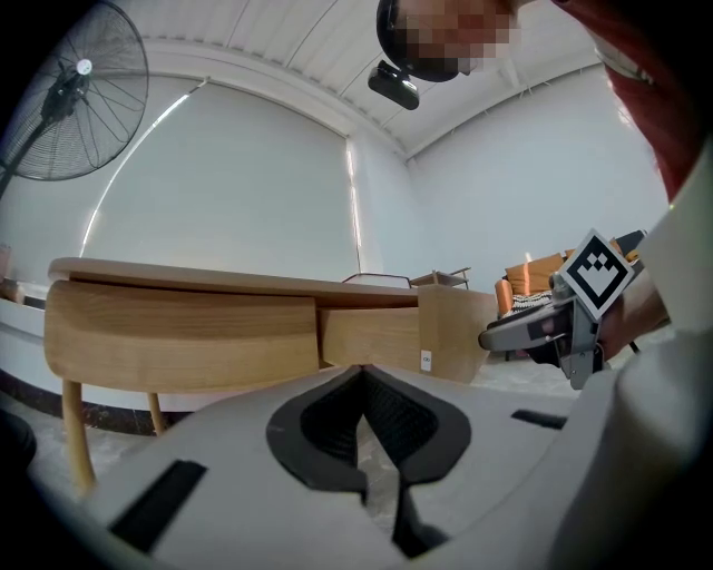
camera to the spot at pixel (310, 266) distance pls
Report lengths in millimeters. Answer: roughly 1036 millimeters
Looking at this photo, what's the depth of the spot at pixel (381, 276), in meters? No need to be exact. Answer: roughly 0.41 meters
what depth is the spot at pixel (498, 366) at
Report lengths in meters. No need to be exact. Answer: roughly 0.85 meters
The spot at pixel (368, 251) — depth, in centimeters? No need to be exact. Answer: roughly 132 centimeters
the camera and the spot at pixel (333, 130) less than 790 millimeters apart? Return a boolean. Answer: false
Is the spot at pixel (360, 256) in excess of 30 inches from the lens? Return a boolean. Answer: true
